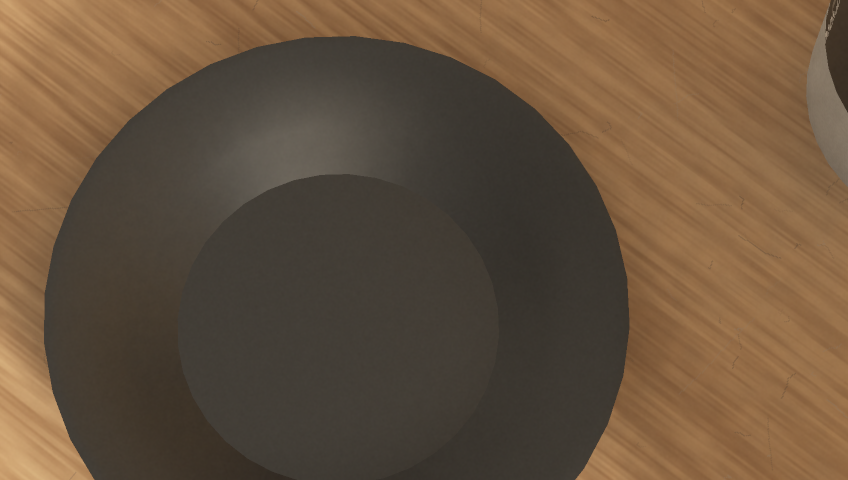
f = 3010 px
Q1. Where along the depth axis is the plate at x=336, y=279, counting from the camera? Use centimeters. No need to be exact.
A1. 79 cm.

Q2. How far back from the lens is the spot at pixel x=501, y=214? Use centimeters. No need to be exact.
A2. 79 cm.

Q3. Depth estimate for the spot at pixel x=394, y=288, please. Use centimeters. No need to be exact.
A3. 79 cm.

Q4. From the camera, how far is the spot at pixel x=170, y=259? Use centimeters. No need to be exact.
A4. 78 cm.

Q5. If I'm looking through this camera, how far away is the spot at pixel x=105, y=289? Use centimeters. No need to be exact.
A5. 77 cm.

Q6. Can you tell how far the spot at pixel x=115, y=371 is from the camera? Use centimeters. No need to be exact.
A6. 77 cm.

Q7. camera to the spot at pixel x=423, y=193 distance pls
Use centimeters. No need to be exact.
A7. 79 cm.

